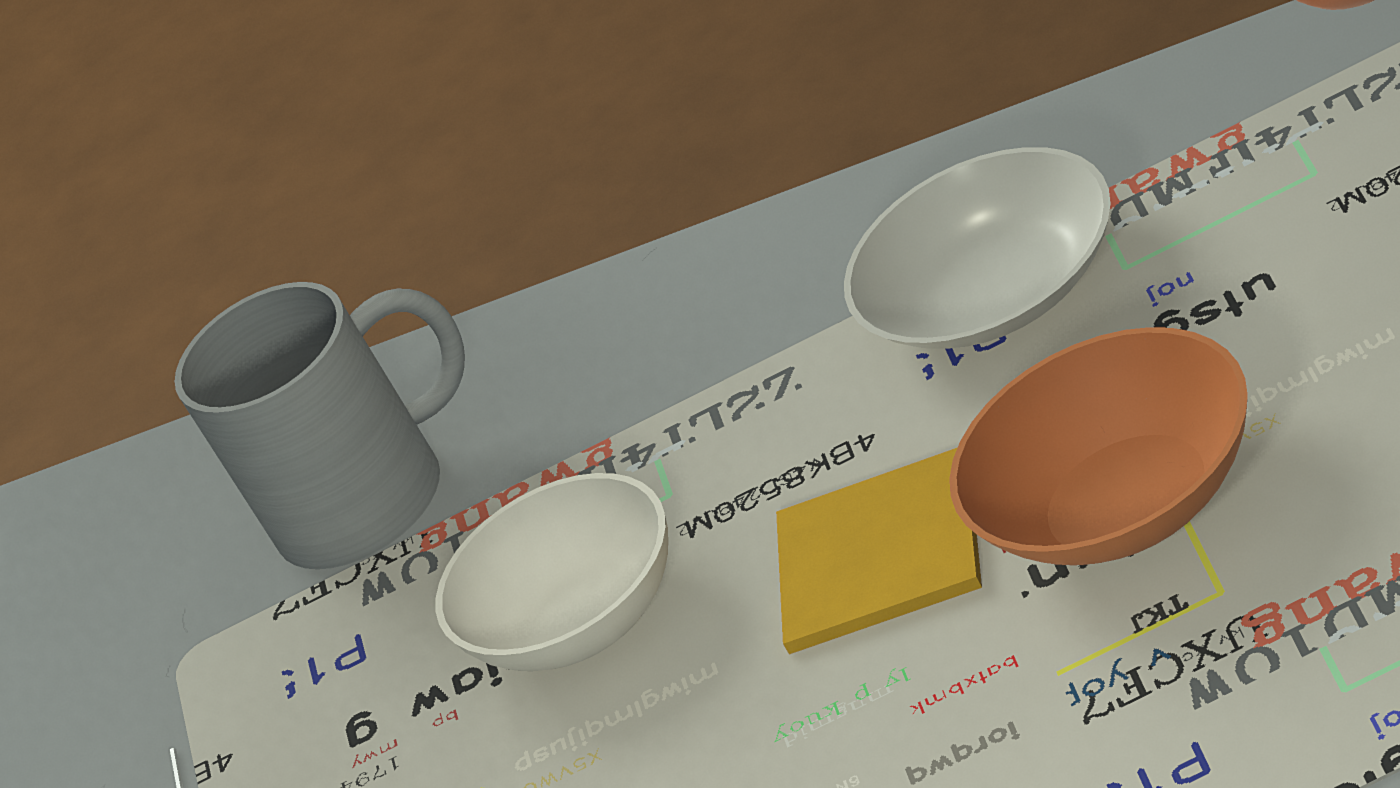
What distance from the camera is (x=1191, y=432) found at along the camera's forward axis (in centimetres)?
200.8

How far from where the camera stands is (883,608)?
6.586ft

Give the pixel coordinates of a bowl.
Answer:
[1102, 447]

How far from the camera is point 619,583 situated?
2.09 m

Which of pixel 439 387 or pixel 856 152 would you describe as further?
pixel 856 152

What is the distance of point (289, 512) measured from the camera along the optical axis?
2.17 metres

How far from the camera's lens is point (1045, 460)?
2027 millimetres

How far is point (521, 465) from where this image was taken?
7.187 ft

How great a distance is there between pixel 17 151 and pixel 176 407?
43.9cm

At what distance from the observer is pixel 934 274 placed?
215.8 cm

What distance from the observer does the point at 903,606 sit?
200.7 cm

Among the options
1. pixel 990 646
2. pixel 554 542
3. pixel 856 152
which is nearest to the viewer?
pixel 990 646

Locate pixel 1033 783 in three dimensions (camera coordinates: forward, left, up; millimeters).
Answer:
(1906, -122, -143)

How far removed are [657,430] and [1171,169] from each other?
0.24 metres

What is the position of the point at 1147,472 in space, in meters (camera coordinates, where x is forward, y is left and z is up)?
(2.005, -0.173, -0.030)

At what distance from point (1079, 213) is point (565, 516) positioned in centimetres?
24.6

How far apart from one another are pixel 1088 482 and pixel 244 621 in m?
0.39

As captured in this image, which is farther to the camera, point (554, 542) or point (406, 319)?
point (406, 319)
